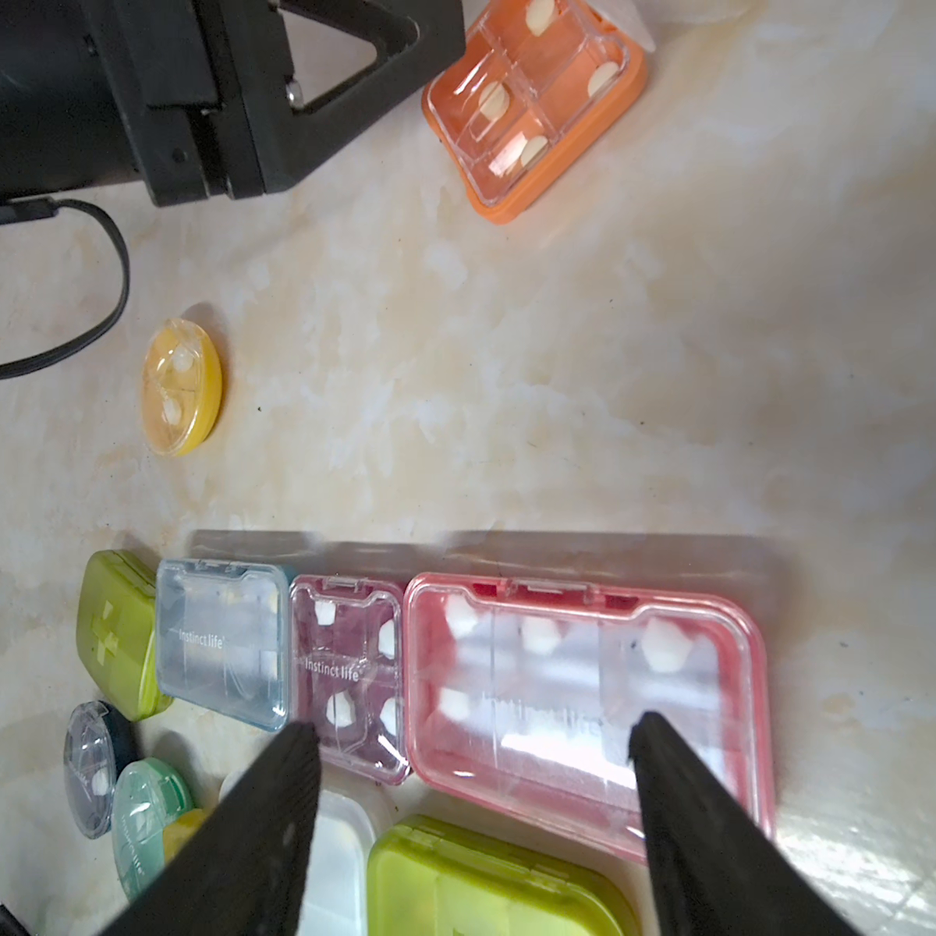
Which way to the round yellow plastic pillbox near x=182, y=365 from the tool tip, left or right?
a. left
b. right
a
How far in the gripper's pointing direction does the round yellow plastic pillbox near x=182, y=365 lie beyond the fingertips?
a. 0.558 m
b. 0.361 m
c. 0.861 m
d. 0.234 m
d
